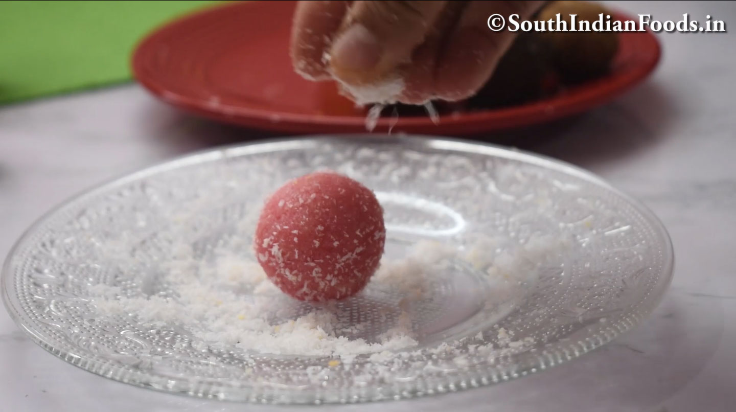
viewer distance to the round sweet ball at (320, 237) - 32 cm
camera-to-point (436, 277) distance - 34 cm
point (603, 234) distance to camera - 33 cm
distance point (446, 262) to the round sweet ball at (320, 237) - 5 cm
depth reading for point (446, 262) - 35 cm
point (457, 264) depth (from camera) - 35 cm
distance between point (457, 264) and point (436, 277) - 1 cm
